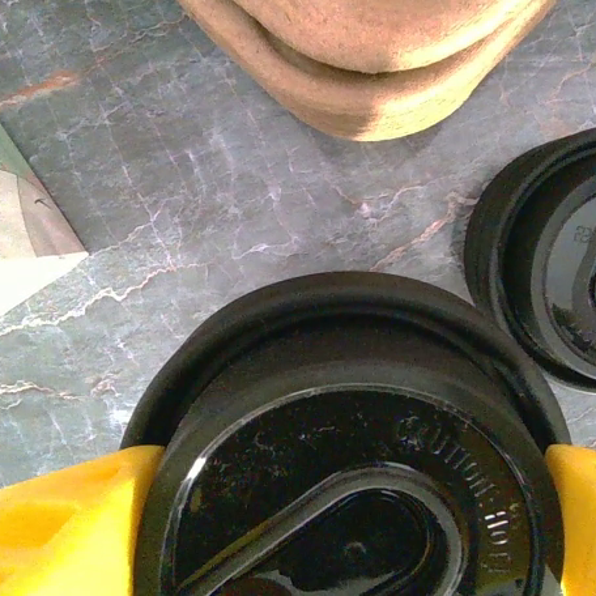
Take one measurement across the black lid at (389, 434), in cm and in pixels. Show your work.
True size ≈ 8.2 cm
Endpoints: (127, 434), (567, 434)
Apparent size = 567 − 127 = 440 px
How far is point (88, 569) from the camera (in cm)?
6.4
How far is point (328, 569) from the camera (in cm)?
8.5
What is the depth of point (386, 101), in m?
0.116
